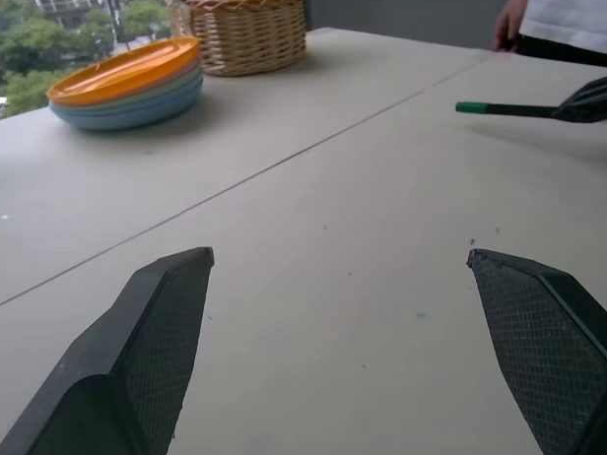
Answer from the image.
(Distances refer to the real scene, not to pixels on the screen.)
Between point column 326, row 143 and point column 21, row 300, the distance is 11 inches.
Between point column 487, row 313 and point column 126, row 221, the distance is 11 inches.
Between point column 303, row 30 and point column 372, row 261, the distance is 19 inches.
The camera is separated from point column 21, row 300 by 9 inches.
